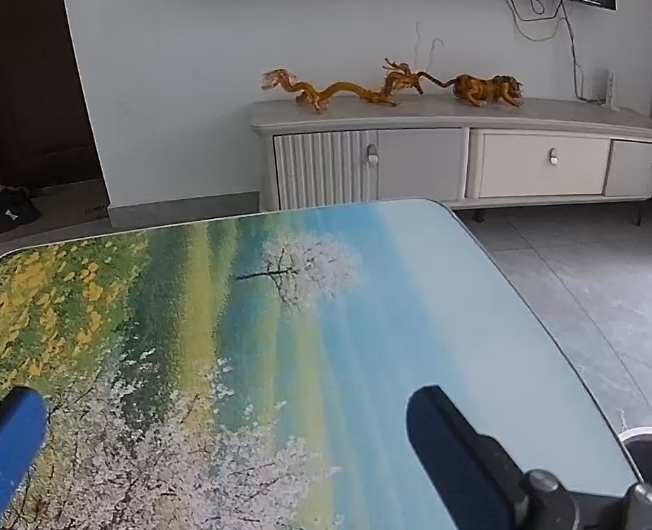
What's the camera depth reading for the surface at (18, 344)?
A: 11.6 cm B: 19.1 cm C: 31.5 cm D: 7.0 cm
C: 31.5 cm

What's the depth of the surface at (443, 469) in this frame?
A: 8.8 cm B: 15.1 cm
A: 8.8 cm

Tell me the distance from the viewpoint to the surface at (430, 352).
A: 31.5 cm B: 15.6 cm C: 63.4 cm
A: 31.5 cm

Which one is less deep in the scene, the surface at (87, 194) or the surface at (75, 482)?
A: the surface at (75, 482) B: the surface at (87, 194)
A: the surface at (75, 482)

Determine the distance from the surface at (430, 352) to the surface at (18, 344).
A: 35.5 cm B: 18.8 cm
A: 35.5 cm

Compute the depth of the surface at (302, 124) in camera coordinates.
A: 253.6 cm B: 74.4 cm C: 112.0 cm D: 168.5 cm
C: 112.0 cm

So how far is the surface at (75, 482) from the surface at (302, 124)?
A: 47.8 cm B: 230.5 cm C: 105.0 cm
C: 105.0 cm

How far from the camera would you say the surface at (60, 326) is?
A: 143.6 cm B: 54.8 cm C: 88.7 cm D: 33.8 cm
D: 33.8 cm

